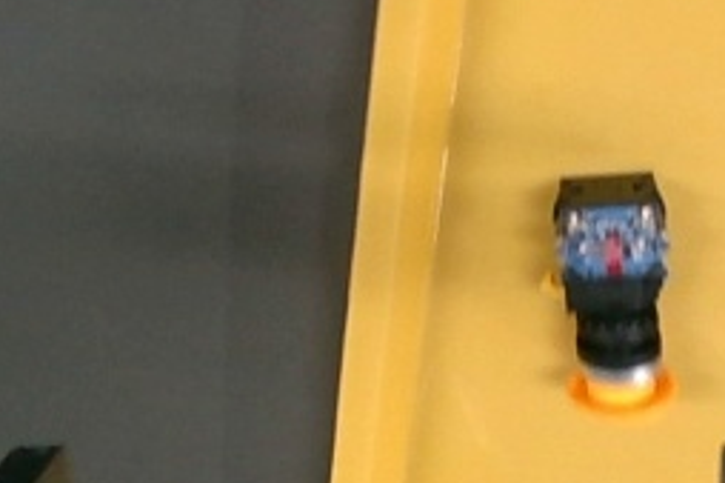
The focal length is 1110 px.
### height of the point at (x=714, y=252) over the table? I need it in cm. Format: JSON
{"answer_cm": 0.0}

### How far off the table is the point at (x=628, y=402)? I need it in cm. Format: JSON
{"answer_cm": 2.9}

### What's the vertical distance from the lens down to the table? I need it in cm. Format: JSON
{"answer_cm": 36.0}

